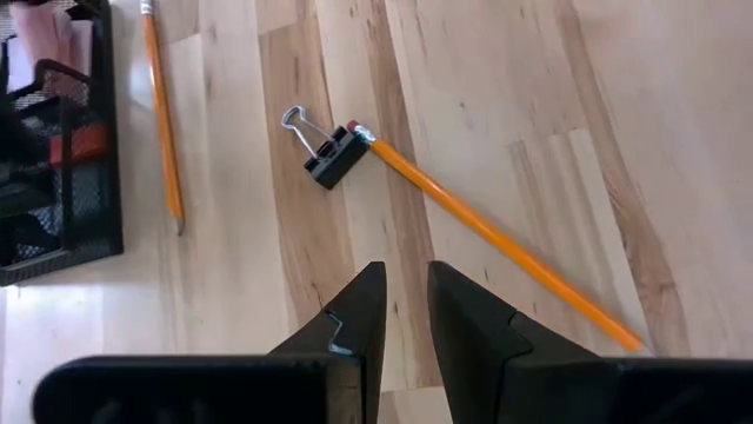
Relative move from jaws to the black binder clip?
left: 1.2 inches, up: 0.7 inches, forward: 4.5 inches

sideways offset the organizer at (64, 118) vs gripper
left: 8.3 inches

does the orange pencil at (537, 269) fall within 7 inches of gripper tips
yes

How much reach is still needed along the approach axis to get level with the organizer?
5.9 inches

